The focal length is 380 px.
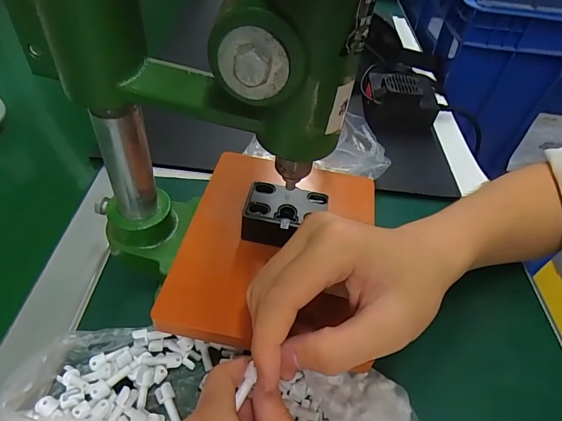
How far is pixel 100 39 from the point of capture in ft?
0.56

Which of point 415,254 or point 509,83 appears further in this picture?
point 509,83

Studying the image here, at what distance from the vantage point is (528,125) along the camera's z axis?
22.83 inches

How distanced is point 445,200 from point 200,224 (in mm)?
244

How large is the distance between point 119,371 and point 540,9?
589 millimetres

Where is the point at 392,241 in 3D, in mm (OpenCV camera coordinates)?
(58, 16, 194)

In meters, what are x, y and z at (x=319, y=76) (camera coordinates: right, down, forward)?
(0.016, -0.055, 0.155)

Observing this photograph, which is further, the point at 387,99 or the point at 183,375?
the point at 387,99

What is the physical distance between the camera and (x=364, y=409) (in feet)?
0.72

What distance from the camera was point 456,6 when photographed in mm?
519

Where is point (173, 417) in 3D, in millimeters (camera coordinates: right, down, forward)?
(-63, 121, 220)

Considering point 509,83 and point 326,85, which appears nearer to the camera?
point 326,85

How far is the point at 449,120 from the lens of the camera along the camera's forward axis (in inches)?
19.04

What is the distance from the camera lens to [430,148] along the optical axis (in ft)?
1.42

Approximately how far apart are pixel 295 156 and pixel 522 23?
46.0 centimetres

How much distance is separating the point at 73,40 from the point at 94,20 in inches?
0.55

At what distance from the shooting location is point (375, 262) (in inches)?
7.01

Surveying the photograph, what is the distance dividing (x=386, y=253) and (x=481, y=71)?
1.500 ft

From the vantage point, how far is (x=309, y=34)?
140 millimetres

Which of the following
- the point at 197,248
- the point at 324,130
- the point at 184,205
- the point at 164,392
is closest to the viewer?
the point at 324,130

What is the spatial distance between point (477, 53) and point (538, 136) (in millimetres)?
192

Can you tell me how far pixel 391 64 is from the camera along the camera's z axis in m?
0.51

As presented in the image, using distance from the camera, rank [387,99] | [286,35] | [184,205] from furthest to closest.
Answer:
1. [387,99]
2. [184,205]
3. [286,35]
